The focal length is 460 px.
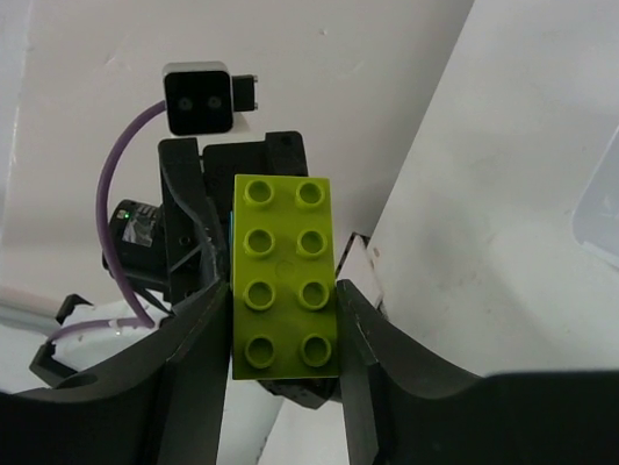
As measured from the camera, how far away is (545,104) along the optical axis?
1.231 feet

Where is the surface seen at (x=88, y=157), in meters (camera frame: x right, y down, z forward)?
(-0.340, -0.115, 0.696)

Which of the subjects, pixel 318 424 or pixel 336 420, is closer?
pixel 336 420

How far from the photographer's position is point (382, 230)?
2.189 ft

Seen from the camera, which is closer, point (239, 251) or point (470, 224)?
point (239, 251)

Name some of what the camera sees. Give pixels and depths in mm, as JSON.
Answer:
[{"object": "lime-green eight-stud plastic brick", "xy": [282, 280], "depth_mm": 139}]

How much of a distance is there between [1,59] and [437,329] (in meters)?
0.674

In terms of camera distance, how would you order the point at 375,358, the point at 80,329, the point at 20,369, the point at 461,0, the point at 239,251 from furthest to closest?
1. the point at 20,369
2. the point at 461,0
3. the point at 80,329
4. the point at 239,251
5. the point at 375,358

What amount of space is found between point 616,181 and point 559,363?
0.116 meters

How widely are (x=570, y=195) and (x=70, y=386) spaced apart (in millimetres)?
334

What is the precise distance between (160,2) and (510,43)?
17.90 inches

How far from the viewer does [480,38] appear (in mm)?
528

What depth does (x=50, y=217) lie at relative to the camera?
0.725 metres

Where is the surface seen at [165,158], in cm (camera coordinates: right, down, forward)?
(-8.1, -4.2, 25.7)

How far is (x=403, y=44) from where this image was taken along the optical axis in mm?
665

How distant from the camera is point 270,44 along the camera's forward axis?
654mm

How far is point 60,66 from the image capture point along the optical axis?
641 mm

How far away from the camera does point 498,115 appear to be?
441 mm
